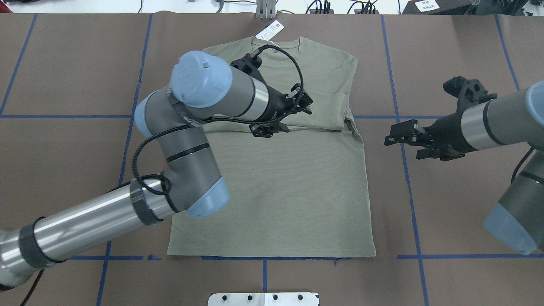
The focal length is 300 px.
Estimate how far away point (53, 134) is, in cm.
86.8
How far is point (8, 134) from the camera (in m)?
0.86
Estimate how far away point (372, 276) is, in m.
0.74
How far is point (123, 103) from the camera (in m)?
0.91
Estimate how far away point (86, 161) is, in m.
0.84
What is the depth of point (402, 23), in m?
1.03
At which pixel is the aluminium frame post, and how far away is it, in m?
(266, 9), 0.989 m
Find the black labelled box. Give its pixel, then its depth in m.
(419, 7), 1.106 m
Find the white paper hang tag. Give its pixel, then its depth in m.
(273, 28), 1.017 m
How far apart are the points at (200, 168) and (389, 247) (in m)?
0.55
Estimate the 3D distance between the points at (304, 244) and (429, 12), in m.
0.95
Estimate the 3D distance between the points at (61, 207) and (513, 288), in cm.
117.7
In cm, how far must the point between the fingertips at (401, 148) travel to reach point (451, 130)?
16.3
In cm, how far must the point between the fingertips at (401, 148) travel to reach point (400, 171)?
19.2
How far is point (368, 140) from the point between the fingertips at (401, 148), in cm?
20.3
